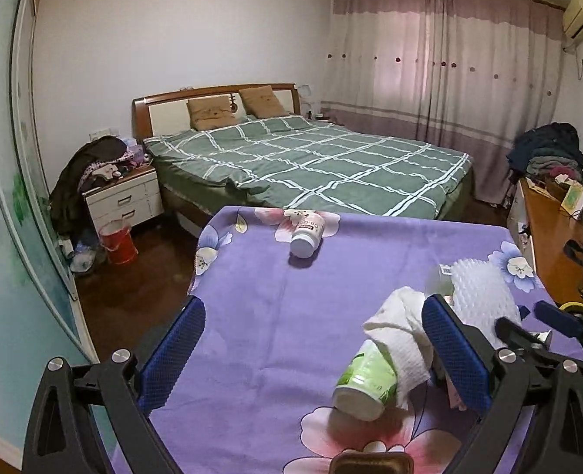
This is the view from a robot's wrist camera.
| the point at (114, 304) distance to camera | 4.2 feet |
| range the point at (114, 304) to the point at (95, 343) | 1.0 feet |
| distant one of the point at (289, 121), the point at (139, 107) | The point at (289, 121) |
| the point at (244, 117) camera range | 7.7 feet |
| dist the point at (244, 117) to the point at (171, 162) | 3.4 feet |
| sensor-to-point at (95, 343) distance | 3.4 feet |
